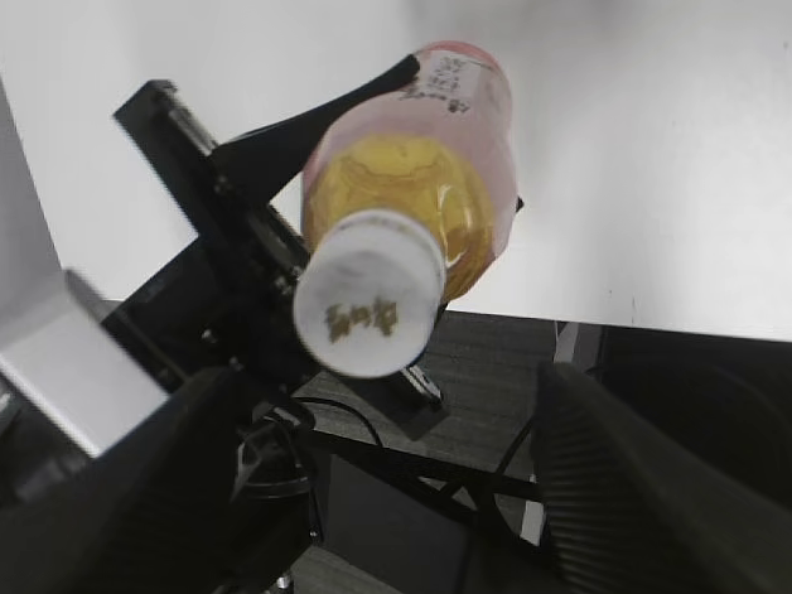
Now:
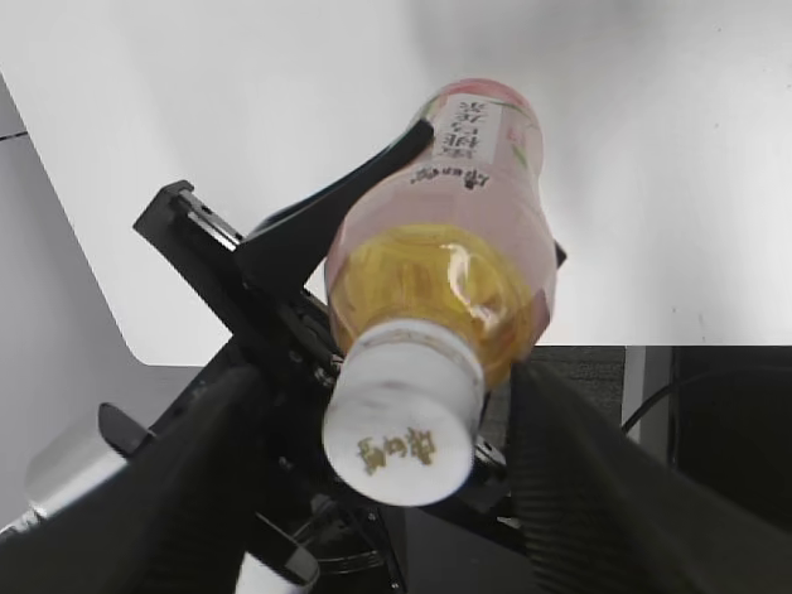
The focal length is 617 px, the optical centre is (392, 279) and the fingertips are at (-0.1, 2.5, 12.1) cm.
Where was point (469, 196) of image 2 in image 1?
[452, 117]
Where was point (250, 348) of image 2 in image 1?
[213, 251]
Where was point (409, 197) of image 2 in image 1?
[395, 112]
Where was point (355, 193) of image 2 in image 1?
[342, 107]
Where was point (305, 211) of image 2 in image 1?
[288, 122]
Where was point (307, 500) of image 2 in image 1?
[250, 406]
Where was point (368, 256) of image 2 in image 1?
[353, 157]
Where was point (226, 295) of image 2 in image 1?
[196, 197]
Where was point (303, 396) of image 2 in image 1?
[261, 302]
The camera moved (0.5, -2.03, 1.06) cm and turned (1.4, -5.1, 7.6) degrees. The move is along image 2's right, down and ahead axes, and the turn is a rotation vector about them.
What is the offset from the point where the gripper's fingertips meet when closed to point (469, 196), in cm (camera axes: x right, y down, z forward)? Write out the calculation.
Match in image 1: (452, 117)
Lens distortion: small
Corrected for the turn = (452, 117) rotated by (-1.4, 5.1, -7.6) degrees = (486, 121)
Disparity in y = 121 − 196 = -75 px
Pixels from centre = 121 − 279 = -158 px
Depth = (focal length × move down − pixels from centre × move ahead) / disparity = (617 × (-2.03) − (-158) × 1.06) / (-75) = (-1252.51 − (-167.48)) / (-75) = -1085.03 / (-75) = 14.5 cm
Right of the camera = (x − centre x) × depth / focal length = (469 − 392) × 14.5 / 617 = 1.8 cm
Down from the camera = (y − centre y) × depth / focal length = (196 − 279) × 14.5 / 617 = -2.0 cm
From the fingertips = (right, down, depth) − fingertips = (1.8, -2.0, 14.5) − (-0.1, 2.5, 12.1) = (1.9, -4.5, 2.4) cm
Would closing now pinch that exact spot? no
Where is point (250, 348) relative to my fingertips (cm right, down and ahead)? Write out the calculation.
Match in image 1: (213, 251)
Lens distortion: small
Corrected for the turn = (213, 251) rotated by (-1.4, 5.1, -7.6) degrees = (270, 286)
Disparity in y = 286 − 348 = -62 px
Pixels from centre = 286 − 279 = 7 px
Depth = (focal length × move down − pixels from centre × move ahead) / disparity = (617 × (-2.03) − 7 × 1.06) / (-62) = (-1252.51 − 7.42) / (-62) = -1259.93 / (-62) = 20.3 cm
Right of the camera = (x − centre x) × depth / focal length = (250 − 392) × 20.3 / 617 = -4.7 cm
Down from the camera = (y − centre y) × depth / focal length = (348 − 279) × 20.3 / 617 = 2.3 cm
From the fingertips = (right, down, depth) − fingertips = (-4.7, 2.3, 20.3) − (-0.1, 2.5, 12.1) = (-4.6, -0.2, 8.2) cm
Would closing now pinch that exact spot? no
